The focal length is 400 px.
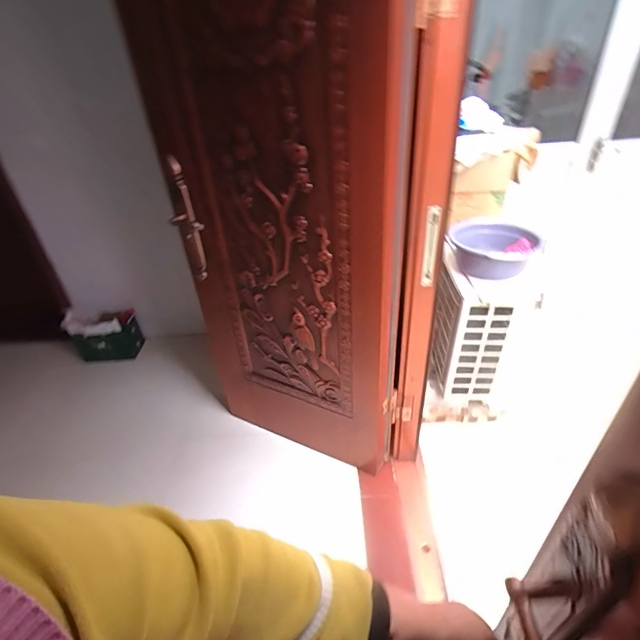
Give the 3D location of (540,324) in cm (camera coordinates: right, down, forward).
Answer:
(130.4, 2.5, 237.5)

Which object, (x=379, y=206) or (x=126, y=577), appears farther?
(x=379, y=206)

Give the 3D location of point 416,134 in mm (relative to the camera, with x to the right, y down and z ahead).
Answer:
(231, -444, 961)

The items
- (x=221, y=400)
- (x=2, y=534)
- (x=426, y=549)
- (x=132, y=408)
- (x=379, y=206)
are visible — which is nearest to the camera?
(x=2, y=534)

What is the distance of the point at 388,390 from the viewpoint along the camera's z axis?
1.485m

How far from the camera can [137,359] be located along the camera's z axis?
2.539 metres

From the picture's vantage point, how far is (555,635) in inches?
16.80

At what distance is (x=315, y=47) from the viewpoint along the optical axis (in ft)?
2.890

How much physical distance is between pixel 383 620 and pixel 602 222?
8.420 ft

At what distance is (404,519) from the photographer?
1656 millimetres

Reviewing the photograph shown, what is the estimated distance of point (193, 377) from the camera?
226.3 centimetres

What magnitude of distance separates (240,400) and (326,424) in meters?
0.513

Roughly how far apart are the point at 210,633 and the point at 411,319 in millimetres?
1102

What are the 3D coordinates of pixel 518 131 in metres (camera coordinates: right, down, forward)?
(0.899, -0.852, 1.820)

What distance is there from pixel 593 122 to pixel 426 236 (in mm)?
1647

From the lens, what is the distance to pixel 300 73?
3.013 feet

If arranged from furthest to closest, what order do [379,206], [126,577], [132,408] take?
[132,408], [379,206], [126,577]

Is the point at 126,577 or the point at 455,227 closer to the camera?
the point at 126,577

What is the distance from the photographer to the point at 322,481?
1765 millimetres

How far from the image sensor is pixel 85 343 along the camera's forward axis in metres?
2.423

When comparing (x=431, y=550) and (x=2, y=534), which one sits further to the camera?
(x=431, y=550)

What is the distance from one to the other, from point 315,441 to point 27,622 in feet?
5.668

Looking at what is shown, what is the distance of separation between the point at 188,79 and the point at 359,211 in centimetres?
56.7
